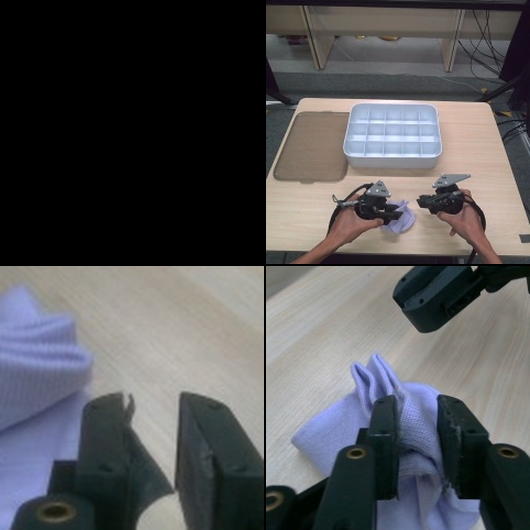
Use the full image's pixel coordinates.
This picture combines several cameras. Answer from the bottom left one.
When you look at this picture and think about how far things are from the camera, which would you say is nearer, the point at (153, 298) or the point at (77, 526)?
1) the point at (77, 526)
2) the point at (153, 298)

1

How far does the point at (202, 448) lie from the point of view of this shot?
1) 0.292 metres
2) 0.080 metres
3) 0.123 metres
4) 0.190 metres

2

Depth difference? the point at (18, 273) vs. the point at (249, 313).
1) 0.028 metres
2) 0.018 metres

1

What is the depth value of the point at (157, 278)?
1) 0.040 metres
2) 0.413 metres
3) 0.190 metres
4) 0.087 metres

3

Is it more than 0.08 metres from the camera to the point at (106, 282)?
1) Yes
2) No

1

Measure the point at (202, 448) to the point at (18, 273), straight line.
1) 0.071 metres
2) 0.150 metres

2

